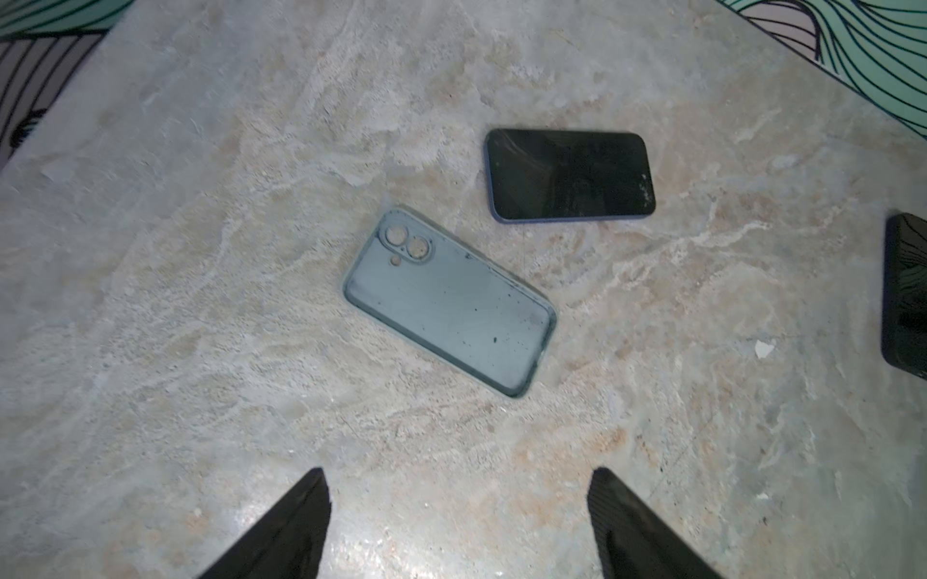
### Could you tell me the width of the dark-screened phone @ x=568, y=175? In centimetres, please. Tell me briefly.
Maybe 7.3 cm.

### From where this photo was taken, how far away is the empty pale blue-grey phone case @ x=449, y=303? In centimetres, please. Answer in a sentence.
Its depth is about 23.9 cm.

